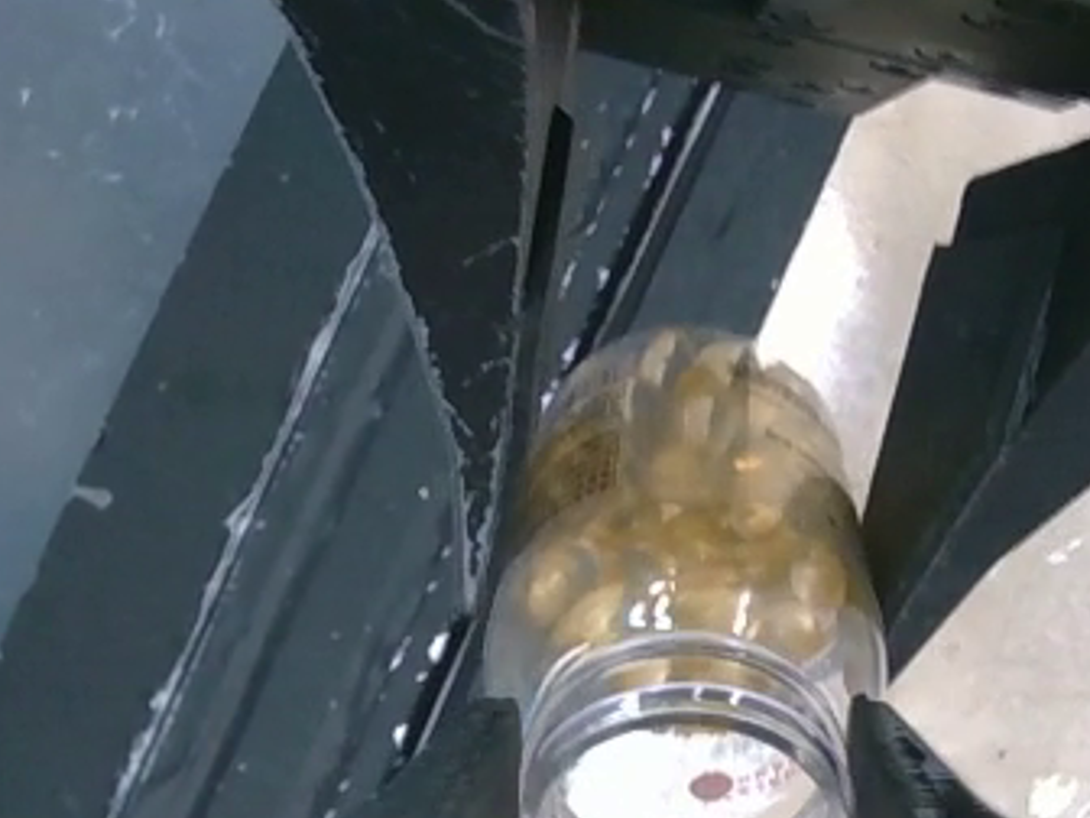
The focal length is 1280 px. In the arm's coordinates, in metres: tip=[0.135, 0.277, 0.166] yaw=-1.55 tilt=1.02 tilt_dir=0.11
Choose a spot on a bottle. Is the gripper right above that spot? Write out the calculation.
Bottle: at (686, 634)
Going straight down, the gripper lands at: (688, 728)
Gap right in the picture ~ 0.002 m
Gap up in the picture ~ 0.010 m
Picture right, in the arm's axes = (cos(yaw), sin(yaw)) = (cos(-1.55), sin(-1.55)) = (0.021, -1.000)
Picture up, in the arm's axes = (-sin(yaw), cos(yaw)) = (1.000, 0.021)
Move = gap right * picture right + gap up * picture up = 0.002 * (0.021, -1.000) + 0.010 * (1.000, 0.021) = (0.010, -0.002) m
Goal = tip + move = (0.135, 0.277) + (0.010, -0.002) = (0.145, 0.275) m
Distance to move = sqrt(0.010**2 + (-0.002)**2) = 0.010 m
Lined up (within 0.02 m)? 0.010 < 0.02, so yes
